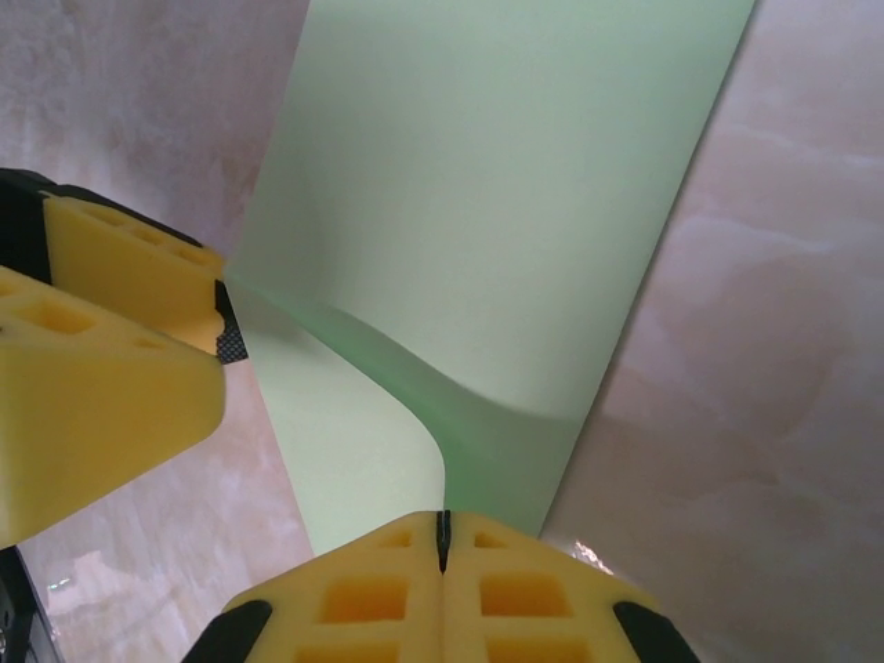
> The gripper needs to line up with the mint-green paper sheet @ 477,159; what side-to-side move does that take? In centimetres, please.
right 0.7
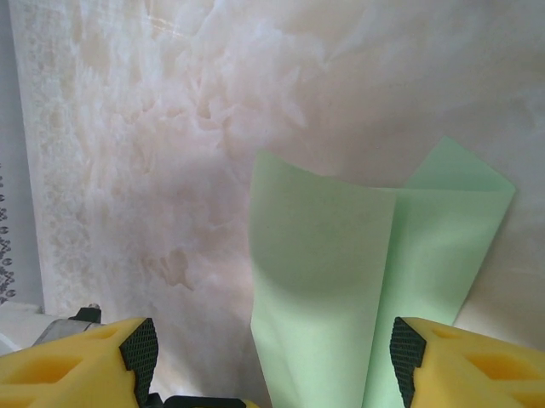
> The gripper needs to line up with the mint-green paper sheet @ 334,316; what side-to-side move does that take? In centimetres, please.
right 2.3
